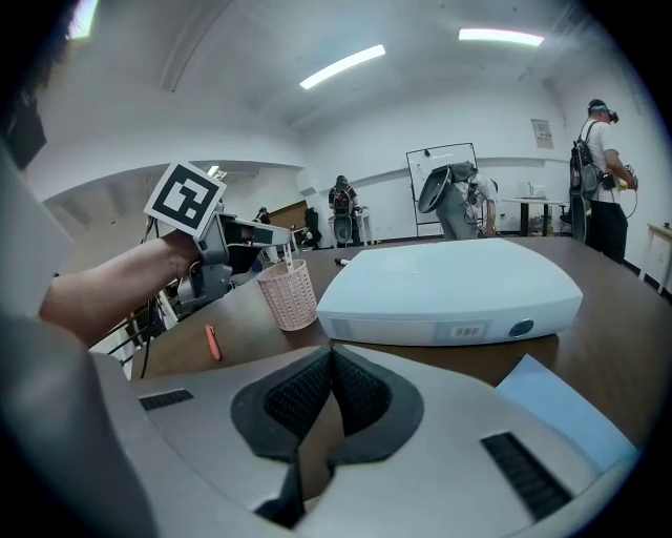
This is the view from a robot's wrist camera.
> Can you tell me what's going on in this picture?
A gripper is held over a dark table with several objects on it, while people wearing gear stand and work in a white-walled room behind.
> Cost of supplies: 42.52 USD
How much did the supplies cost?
The supplies cost 42.52 USD.
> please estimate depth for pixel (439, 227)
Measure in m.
I'd say 2.72 m.
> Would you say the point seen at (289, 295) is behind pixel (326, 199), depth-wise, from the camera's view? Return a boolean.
False
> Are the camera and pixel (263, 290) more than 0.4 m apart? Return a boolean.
False
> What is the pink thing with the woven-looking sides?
It is a small pink basket-like cup.
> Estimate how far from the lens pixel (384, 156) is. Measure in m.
Depth: 2.59 m.
